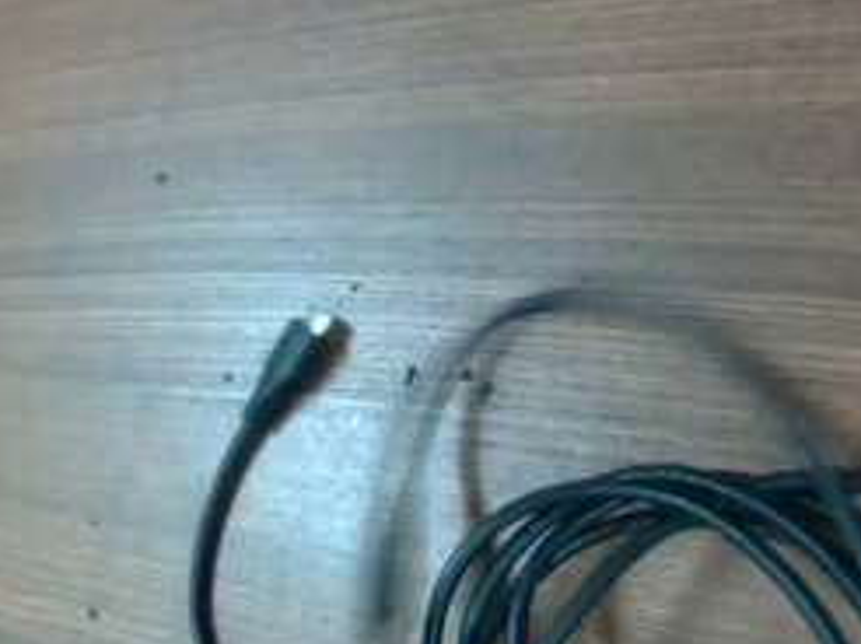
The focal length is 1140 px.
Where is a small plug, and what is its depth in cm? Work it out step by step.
Location: (306, 351)
Edge pixels: (264, 421), (325, 315)
Apparent size = sqrt((325 - 264)**2 + (421 - 315)**2) = 122 px
Real size ~ 4.2 cm
Distance = focal length * real size / apparent size = 1140 * 4.2 / 122 = 39.2 cm
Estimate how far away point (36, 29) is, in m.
0.499
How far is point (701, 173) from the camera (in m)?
0.321
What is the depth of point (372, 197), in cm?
38.3
